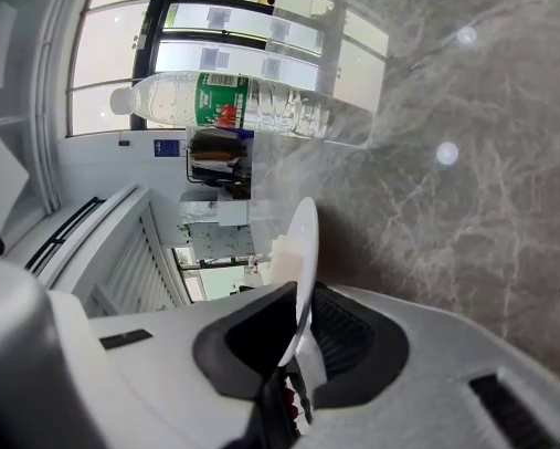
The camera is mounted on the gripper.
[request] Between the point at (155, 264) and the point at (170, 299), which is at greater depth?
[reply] The point at (170, 299)
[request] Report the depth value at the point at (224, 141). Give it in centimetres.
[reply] 248 cm
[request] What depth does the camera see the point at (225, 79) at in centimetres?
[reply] 14 cm
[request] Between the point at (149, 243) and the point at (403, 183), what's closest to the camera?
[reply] The point at (403, 183)
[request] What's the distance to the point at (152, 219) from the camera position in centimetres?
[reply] 312 cm
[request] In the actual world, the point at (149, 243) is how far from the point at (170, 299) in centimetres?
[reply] 188 cm
